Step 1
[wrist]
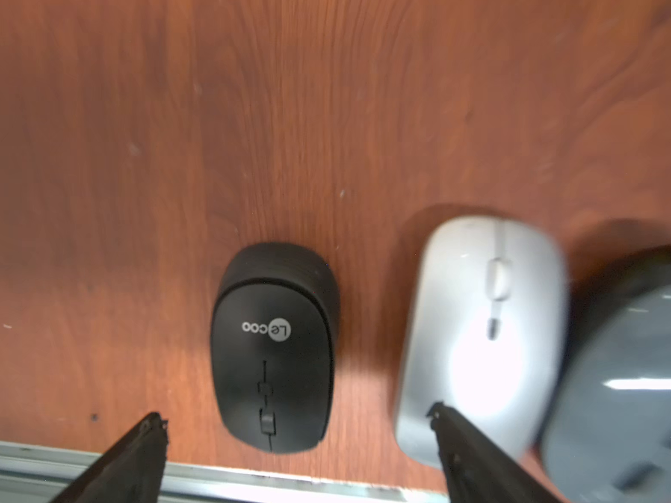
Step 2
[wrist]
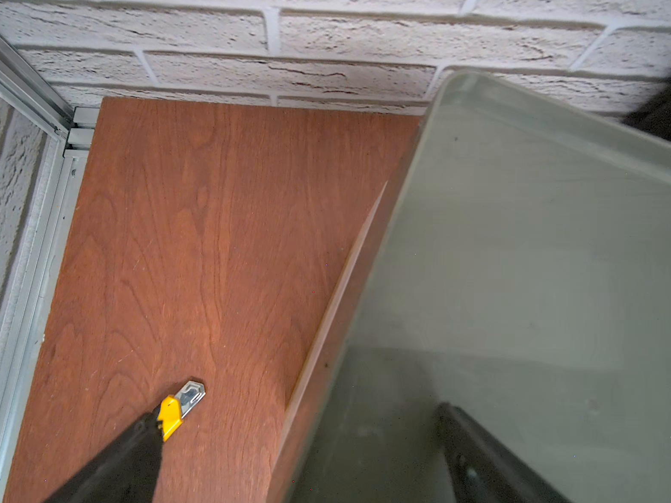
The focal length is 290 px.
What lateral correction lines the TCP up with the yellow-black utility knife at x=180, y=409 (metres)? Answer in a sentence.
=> The horizontal offset in the image from the tool tip to the yellow-black utility knife at x=180, y=409 is 0.121 m to the left.
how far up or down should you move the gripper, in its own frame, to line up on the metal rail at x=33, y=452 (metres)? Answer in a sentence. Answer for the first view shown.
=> In the wrist view, the vertical jog that puts the tool tip in line with the metal rail at x=33, y=452 is 0.111 m down.
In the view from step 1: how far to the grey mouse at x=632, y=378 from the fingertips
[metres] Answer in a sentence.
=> The gap between the jaw tips and the grey mouse at x=632, y=378 is about 0.127 m.
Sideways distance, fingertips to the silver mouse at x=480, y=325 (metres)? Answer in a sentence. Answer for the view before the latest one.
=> To line the gripper up with the silver mouse at x=480, y=325, it needs to move 0.071 m to the right.
